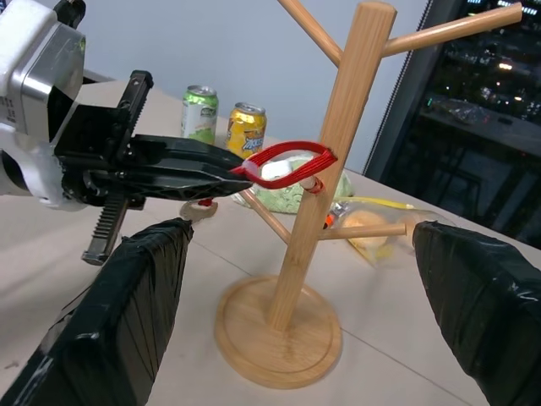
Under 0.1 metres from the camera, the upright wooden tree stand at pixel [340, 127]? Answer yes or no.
no
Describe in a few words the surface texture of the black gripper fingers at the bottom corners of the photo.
Shiny and wrinkled
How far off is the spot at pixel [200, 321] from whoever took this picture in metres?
0.315 metres
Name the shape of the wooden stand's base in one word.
Round
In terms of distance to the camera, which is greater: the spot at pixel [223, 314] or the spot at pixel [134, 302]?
the spot at pixel [223, 314]
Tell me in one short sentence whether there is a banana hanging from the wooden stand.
No, there is no banana hanging from the wooden stand.
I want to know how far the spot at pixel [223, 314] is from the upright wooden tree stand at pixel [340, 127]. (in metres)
0.206 metres
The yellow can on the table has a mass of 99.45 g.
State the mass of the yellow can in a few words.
99.45 g
